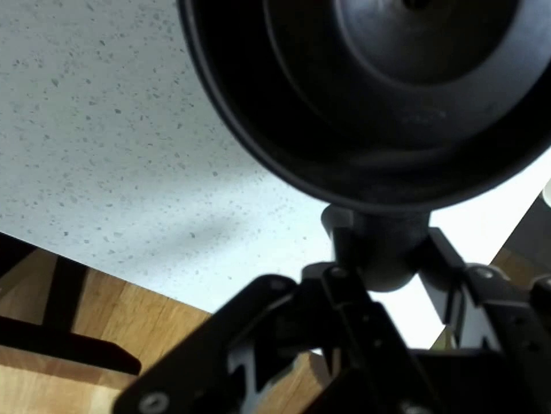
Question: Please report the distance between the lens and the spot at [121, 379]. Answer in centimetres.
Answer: That's 52.6 cm.

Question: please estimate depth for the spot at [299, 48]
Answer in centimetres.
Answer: Close to 11.9 cm.

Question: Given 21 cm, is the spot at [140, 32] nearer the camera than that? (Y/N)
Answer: N

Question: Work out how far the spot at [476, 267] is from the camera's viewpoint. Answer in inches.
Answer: 5.0 in.

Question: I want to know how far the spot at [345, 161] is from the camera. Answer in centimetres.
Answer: I'd estimate 13.8 cm.

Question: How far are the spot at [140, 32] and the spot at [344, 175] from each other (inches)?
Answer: Straight line: 7.9 in.

